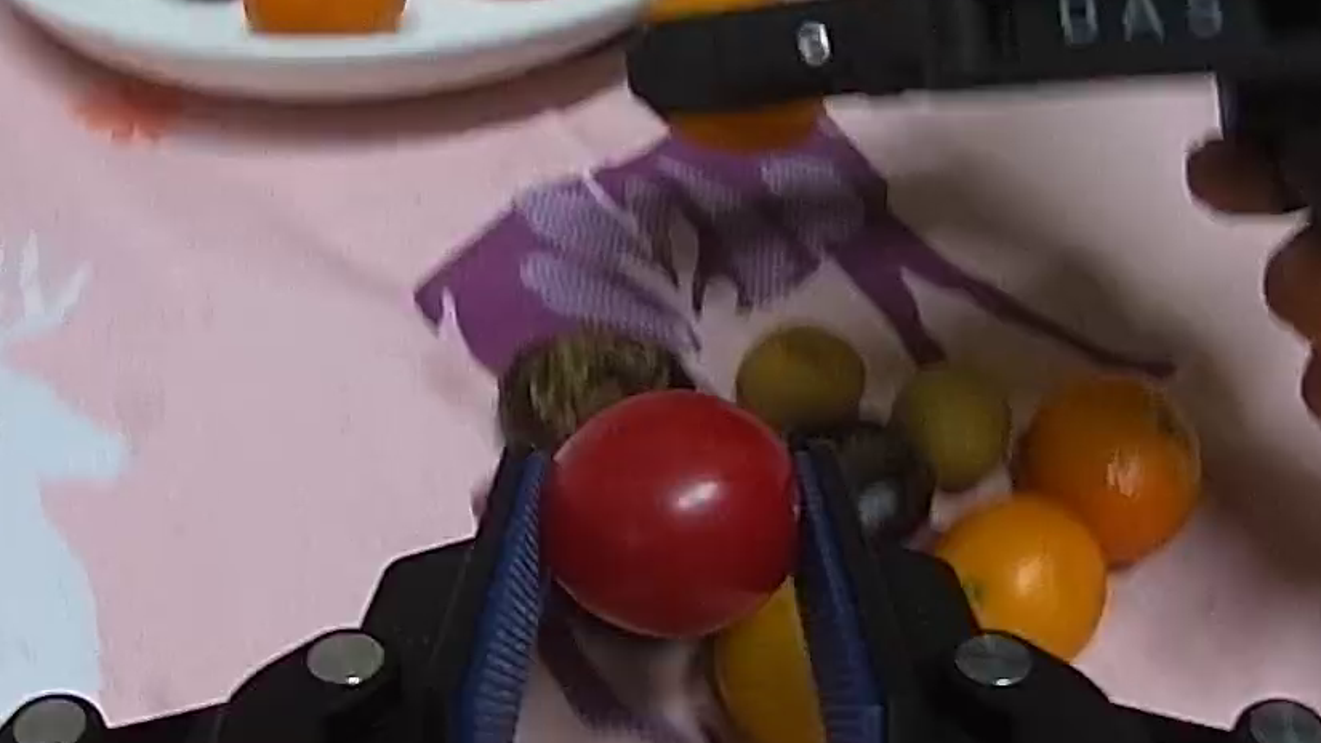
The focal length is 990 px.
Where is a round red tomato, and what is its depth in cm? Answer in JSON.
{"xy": [674, 490], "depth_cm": 11.3}
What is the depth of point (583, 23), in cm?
24.6
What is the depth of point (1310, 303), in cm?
13.7
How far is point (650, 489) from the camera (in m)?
0.113
